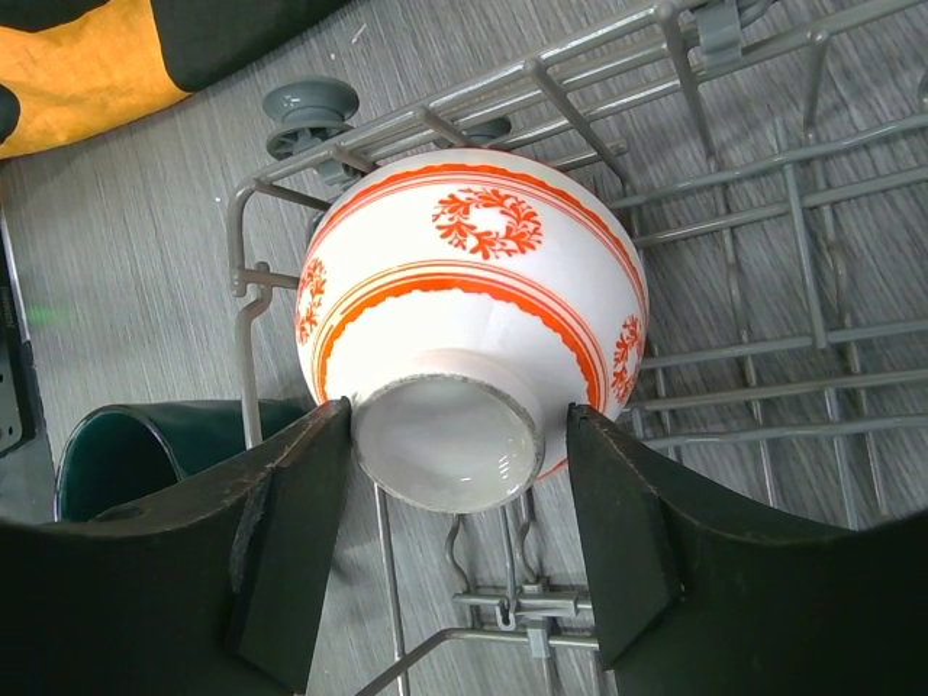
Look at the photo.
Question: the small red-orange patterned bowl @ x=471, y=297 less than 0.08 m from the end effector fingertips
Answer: Yes

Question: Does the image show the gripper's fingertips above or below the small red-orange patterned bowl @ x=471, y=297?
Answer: Below

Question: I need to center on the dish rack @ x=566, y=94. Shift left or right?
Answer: right

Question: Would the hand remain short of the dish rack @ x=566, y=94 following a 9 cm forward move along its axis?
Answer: No

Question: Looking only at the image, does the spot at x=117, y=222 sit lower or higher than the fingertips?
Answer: Higher

